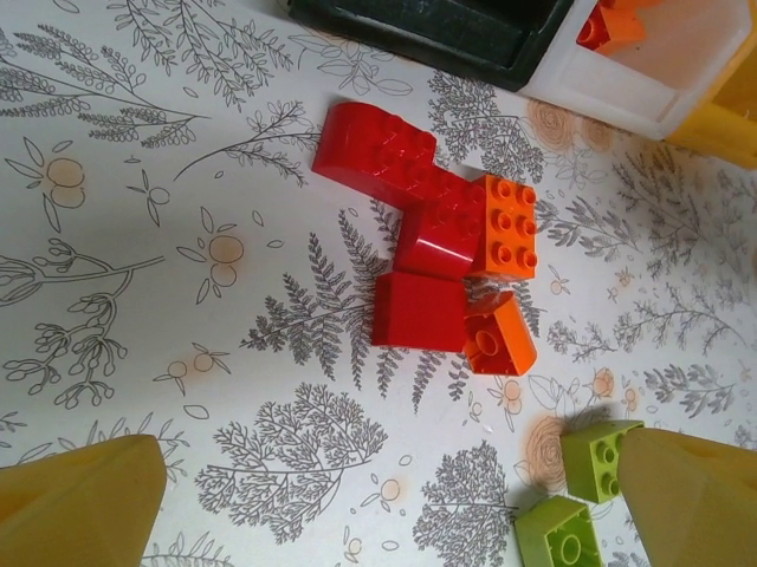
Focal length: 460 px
If the two vertical halves of the frame changed places, would the part of the yellow bin at (722, 126) be found to the right of the centre line?
(A) yes
(B) no

B

Would it be wrong to say the part of the yellow bin at (722, 126) is in the right half of the picture?
(A) yes
(B) no

B

Where, left or right, would the orange lego at (505, 256) be in a left-right mirrored copy of the picture?
(A) left
(B) right

A

